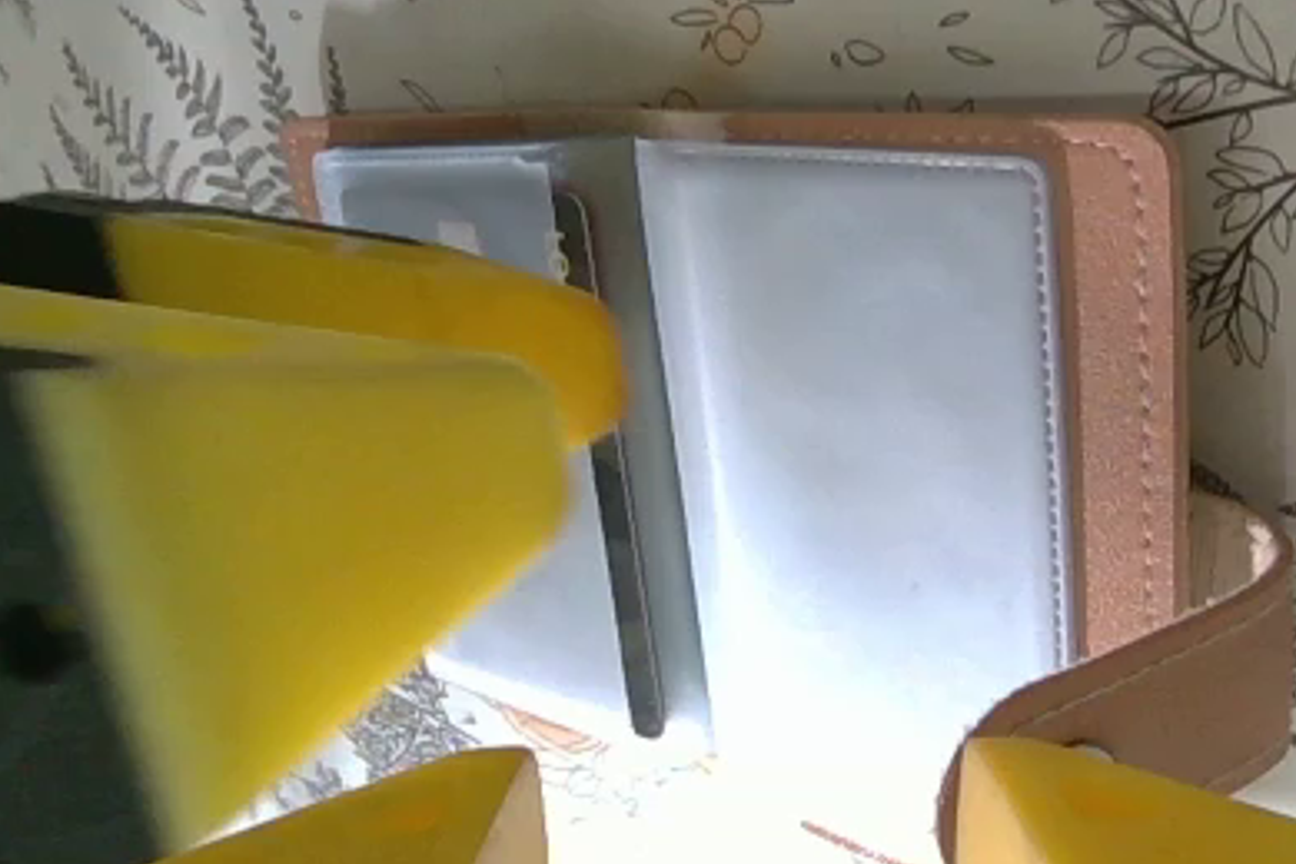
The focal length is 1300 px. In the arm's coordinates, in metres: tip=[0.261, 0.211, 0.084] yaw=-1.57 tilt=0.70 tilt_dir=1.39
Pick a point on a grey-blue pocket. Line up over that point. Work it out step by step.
Grey-blue pocket: pixel (845, 417)
Spot straight below the gripper: (1098, 512)
Error right in the picture ~ -0.033 m
Error up in the picture ~ 0.002 m
Picture right, in the arm's axes = (cos(yaw), sin(yaw)) = (cos(-1.57), sin(-1.57)) = (0.001, -1.000)
Picture up, in the arm's axes = (-sin(yaw), cos(yaw)) = (1.000, 0.001)
Move = error right * picture right + error up * picture up = -0.033 * (0.001, -1.000) + 0.002 * (1.000, 0.001) = (0.002, 0.033) m
New position = tip + move = (0.261, 0.211) + (0.002, 0.033) = (0.263, 0.244) m
Length of the move = sqrt(0.002**2 + 0.033**2) = 0.033 m
Lined up to begin with (within 0.02 m)? 0.033 >= 0.02, so no
